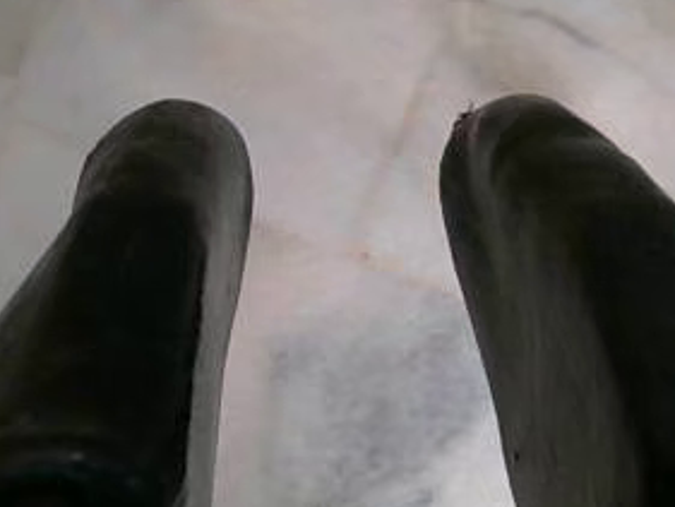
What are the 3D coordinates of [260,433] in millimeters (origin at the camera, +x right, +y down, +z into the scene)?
(-53, 124, 667)

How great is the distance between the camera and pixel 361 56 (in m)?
0.678

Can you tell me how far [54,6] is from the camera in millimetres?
692

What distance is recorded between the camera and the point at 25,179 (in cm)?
68.3

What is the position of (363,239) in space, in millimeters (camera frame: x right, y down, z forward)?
(18, -10, 671)

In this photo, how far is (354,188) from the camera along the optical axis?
2.209ft

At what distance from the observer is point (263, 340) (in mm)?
671

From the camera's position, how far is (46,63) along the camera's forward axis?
68.9cm

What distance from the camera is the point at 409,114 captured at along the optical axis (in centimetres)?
67.4

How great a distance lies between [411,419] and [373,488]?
5.4 cm

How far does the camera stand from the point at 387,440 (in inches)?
26.04

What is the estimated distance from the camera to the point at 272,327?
67.1cm

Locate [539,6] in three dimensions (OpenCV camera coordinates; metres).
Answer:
(0.139, -0.172, 0.673)
